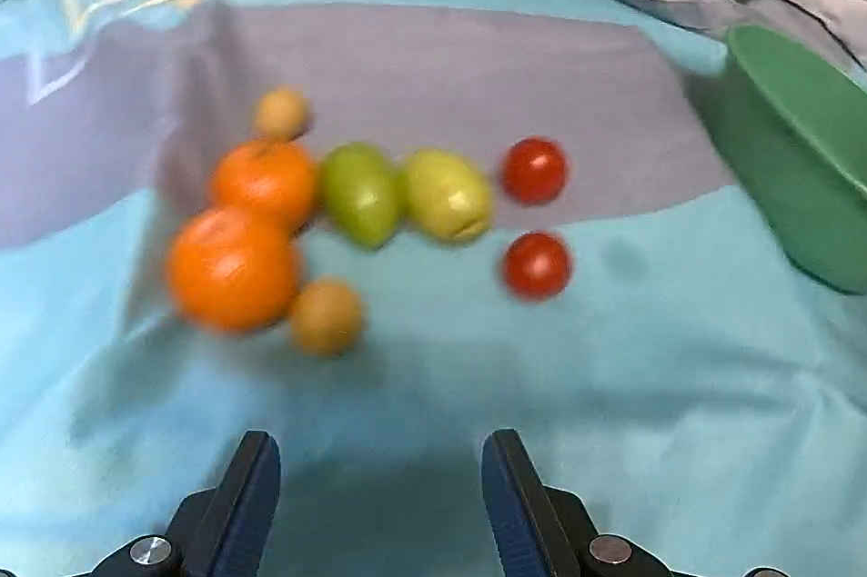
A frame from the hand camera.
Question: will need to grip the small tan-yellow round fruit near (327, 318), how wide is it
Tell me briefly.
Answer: 0.025 m wide.

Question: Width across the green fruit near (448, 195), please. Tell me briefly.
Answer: Looks like 0.035 m.

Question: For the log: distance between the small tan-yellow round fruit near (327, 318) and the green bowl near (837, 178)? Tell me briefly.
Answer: About 0.252 m, straight-line.

